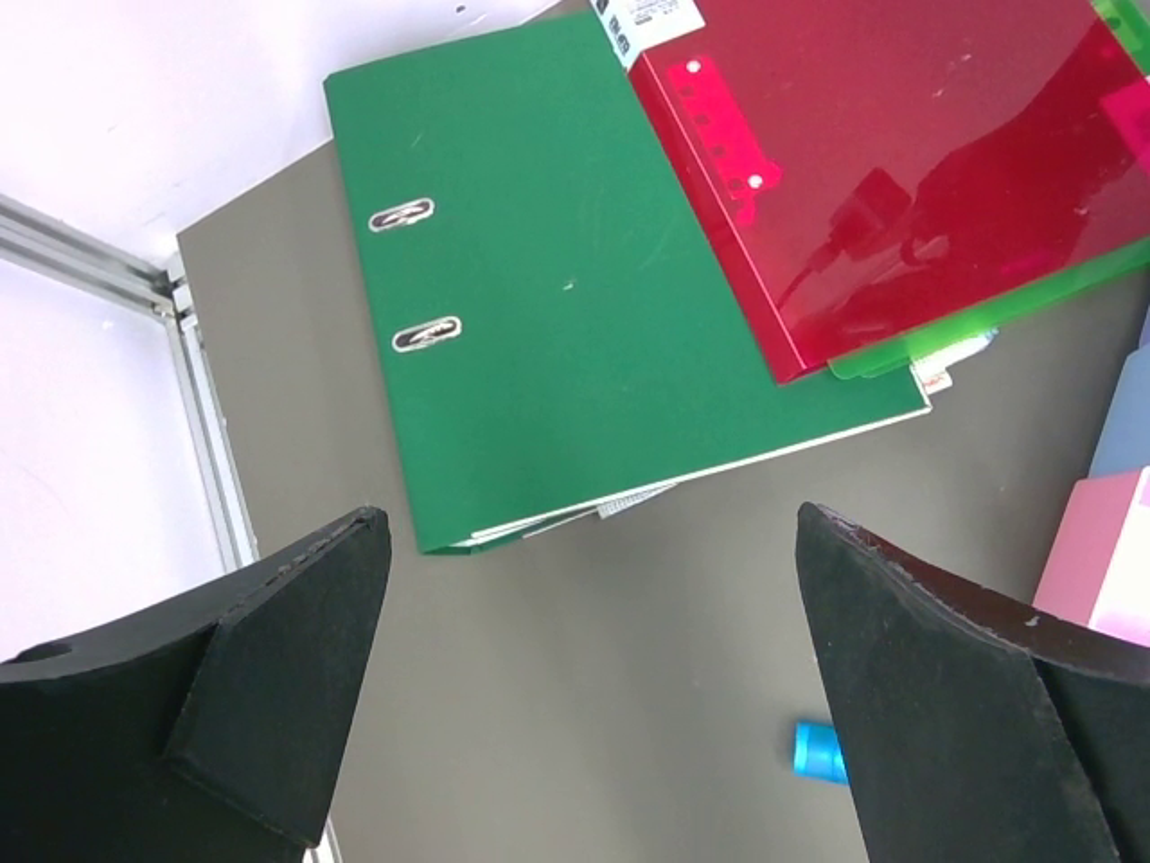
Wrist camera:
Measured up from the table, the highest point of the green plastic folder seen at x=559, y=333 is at 3.0 inches.
